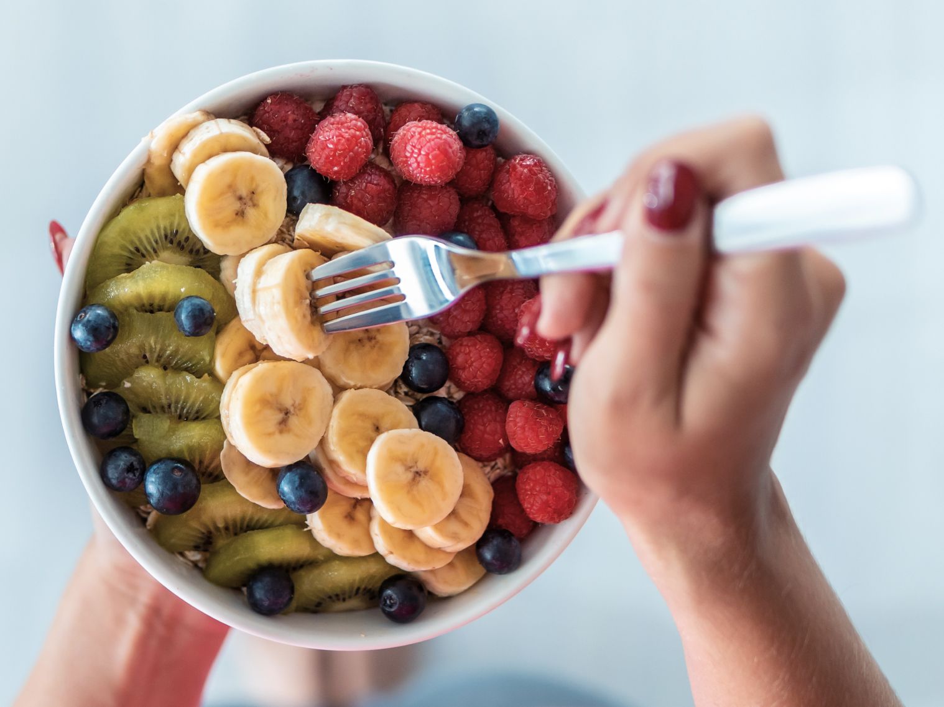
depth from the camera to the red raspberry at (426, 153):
35.6 cm
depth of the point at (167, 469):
34.4 cm
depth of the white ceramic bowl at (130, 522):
35.6 cm
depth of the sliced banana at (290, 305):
34.2 cm
